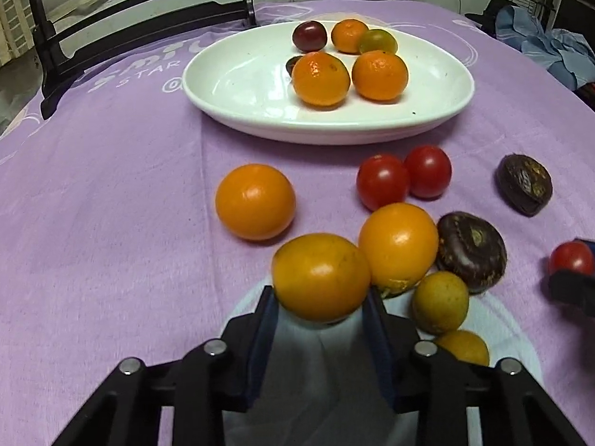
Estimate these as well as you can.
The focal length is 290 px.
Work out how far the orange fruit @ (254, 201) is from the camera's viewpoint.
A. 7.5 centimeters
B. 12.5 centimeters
B.
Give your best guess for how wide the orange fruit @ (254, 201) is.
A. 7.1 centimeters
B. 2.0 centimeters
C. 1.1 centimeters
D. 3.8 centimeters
D.
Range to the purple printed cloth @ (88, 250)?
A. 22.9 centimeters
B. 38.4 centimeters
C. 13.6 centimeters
C.
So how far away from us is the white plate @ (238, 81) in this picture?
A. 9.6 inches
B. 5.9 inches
A.
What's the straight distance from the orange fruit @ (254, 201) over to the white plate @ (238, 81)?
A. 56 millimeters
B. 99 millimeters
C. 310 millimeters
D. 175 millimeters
D.
